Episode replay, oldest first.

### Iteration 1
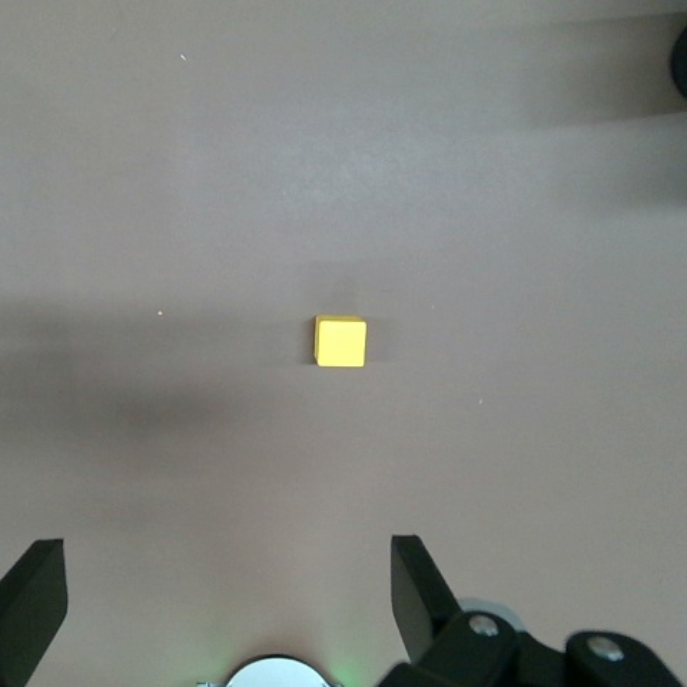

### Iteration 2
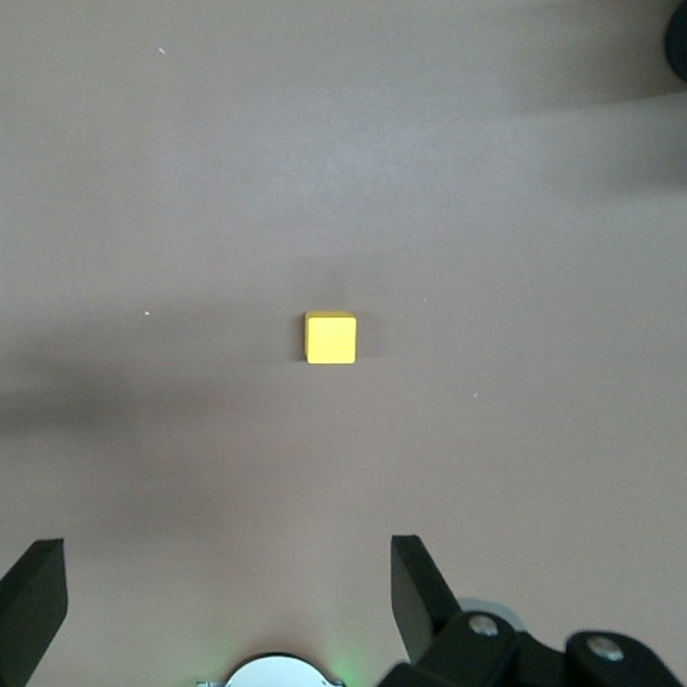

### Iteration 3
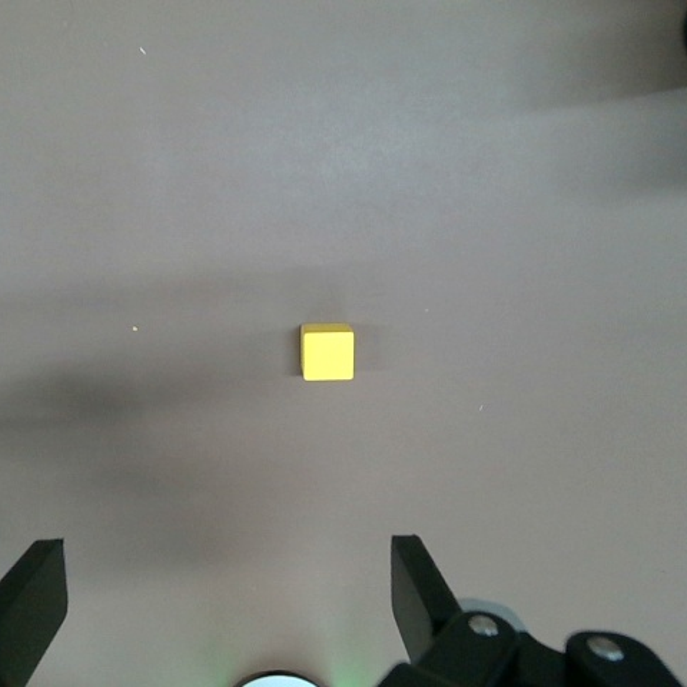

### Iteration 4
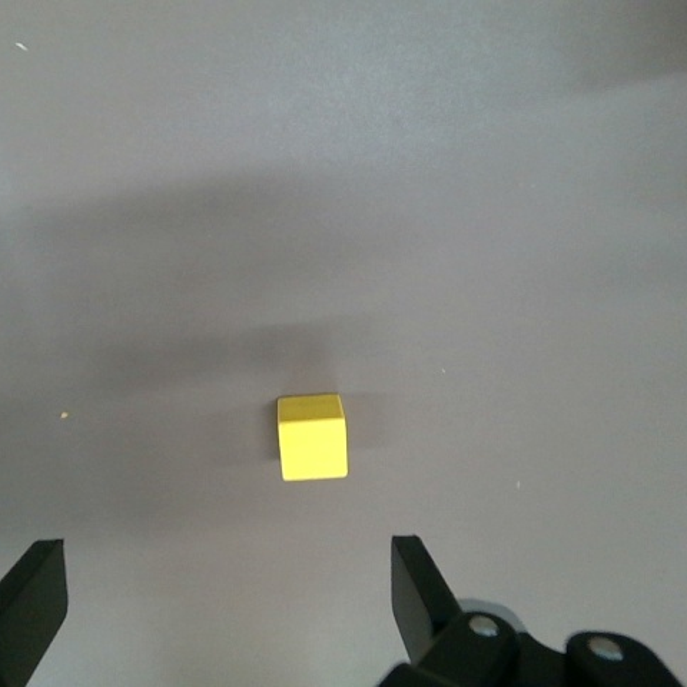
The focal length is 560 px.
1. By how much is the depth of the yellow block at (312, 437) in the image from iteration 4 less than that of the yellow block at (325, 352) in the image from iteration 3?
5.6 inches
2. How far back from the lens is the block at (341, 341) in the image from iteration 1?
23.4 inches
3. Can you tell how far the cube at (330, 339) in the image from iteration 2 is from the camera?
23.0 inches
